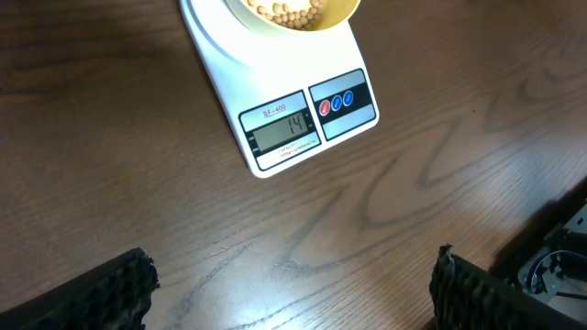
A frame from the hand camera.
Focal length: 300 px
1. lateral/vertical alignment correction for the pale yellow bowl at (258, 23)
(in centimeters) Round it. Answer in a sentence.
In the plane at right angles to the fingers, the tool must move to align with the pale yellow bowl by 3 cm to the left and 7 cm up.
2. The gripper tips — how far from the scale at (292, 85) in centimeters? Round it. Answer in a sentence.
The gap from the gripper tips to the scale is around 21 cm.
